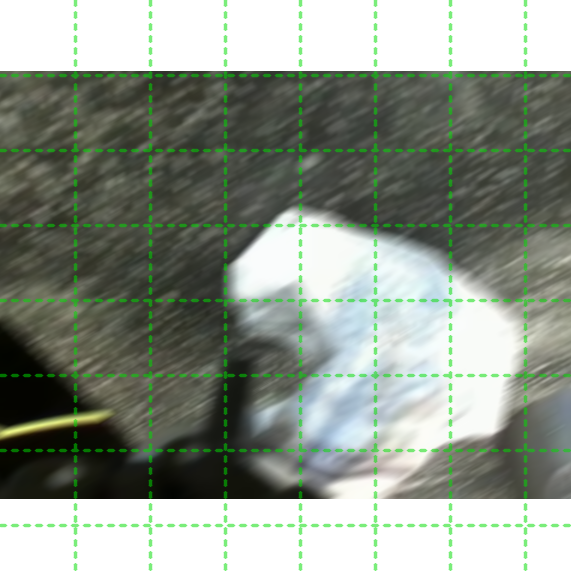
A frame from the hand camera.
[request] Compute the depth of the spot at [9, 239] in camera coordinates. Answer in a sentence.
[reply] The distance between the lens and the spot at [9, 239] is 8.6 inches.
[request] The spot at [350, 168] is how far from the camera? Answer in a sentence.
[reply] The spot at [350, 168] appears at a camera distance of 8.0 inches.
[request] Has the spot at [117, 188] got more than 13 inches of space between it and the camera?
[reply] No.
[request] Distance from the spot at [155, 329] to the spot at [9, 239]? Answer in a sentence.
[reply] As the crow flies, the spot at [9, 239] to the spot at [155, 329] is 2.3 inches.
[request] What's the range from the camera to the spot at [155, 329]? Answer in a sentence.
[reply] The picture puts the spot at [155, 329] at a depth of 9.9 inches.
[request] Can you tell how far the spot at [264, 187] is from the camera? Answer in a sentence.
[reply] The spot at [264, 187] is at a depth of 8.1 inches.
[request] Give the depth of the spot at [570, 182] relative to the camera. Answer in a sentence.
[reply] The distance from the camera to the spot at [570, 182] comes out to 8.2 inches.
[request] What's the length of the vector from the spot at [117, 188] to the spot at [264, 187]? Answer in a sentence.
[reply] Measured point to point, the spot at [117, 188] and the spot at [264, 187] are 1.7 inches apart.
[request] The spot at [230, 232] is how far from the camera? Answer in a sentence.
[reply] Relative to the camera, the spot at [230, 232] sits at a depth of 8.6 inches.
